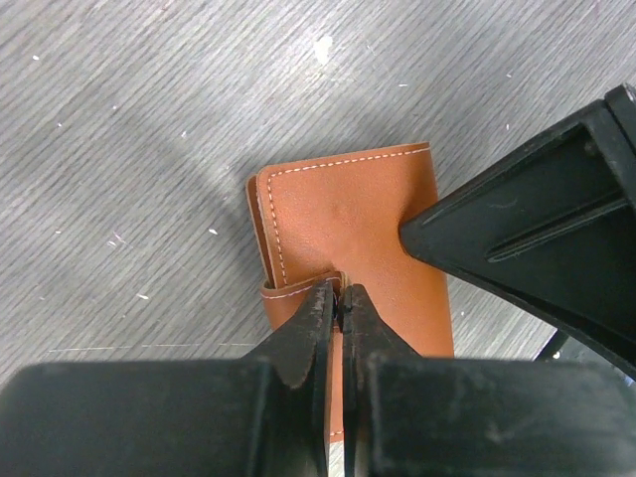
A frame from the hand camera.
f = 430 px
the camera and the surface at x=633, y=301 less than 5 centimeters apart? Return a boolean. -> false
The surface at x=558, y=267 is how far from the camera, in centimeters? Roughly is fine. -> 12 centimeters
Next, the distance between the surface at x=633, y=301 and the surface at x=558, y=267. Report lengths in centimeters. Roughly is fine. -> 2 centimeters
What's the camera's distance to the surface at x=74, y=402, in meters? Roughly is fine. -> 0.03 meters
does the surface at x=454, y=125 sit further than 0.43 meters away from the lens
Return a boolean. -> false
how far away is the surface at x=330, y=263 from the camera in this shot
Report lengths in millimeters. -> 150 millimeters
